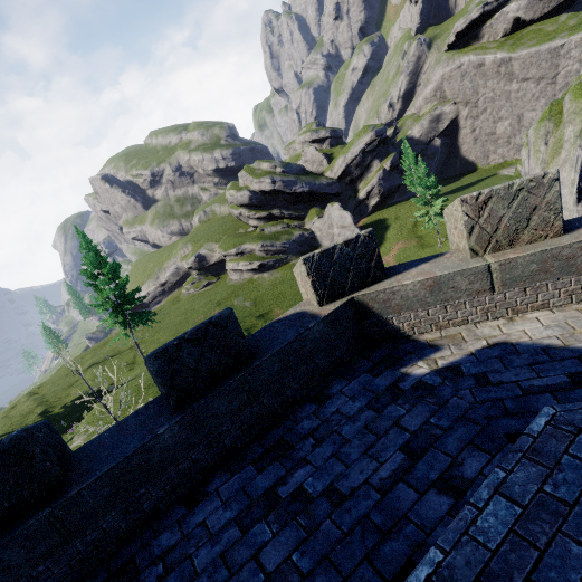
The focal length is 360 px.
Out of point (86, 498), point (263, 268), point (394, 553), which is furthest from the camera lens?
point (263, 268)

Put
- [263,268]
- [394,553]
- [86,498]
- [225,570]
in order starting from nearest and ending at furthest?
[394,553], [225,570], [86,498], [263,268]

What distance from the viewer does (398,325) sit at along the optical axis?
252 inches

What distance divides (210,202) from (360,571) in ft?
242

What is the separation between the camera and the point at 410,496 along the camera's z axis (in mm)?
3907

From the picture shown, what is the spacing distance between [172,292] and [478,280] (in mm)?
64049

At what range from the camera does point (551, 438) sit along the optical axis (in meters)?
2.89

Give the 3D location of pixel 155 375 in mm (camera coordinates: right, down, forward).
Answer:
(-1811, 1124, 4684)

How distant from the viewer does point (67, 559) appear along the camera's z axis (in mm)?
4115

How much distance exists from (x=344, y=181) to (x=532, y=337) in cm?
5921

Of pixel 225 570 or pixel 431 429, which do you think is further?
pixel 431 429

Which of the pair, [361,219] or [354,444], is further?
[361,219]

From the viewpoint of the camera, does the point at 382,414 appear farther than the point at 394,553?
Yes

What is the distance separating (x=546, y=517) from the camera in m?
2.42

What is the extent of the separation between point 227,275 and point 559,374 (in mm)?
58695

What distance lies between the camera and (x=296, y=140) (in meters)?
69.1

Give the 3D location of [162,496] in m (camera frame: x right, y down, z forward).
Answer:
(-1.72, 2.72, 4.71)

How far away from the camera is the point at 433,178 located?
42386 mm

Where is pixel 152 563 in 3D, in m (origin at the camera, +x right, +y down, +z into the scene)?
(-1.63, 3.18, 4.15)

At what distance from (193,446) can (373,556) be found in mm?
2561

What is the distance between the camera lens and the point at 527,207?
221 inches

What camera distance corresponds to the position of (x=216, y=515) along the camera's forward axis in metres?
4.43

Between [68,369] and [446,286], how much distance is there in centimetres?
5467
